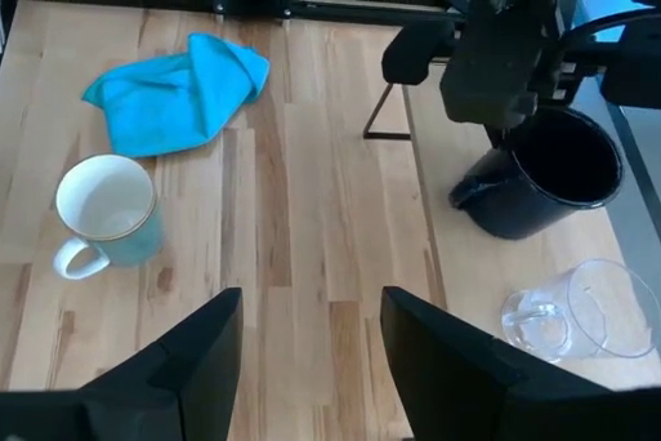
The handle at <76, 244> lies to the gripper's left.
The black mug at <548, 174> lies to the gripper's right.
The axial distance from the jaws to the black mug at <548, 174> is 0.295 metres.
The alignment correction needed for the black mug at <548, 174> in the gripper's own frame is 0.248 metres right and 0.032 metres down.
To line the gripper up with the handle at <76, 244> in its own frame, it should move 0.208 metres left and 0.098 metres down.
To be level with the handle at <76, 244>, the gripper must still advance 0.280 metres.
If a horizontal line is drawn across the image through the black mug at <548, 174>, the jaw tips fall below it.
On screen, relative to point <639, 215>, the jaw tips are lower.
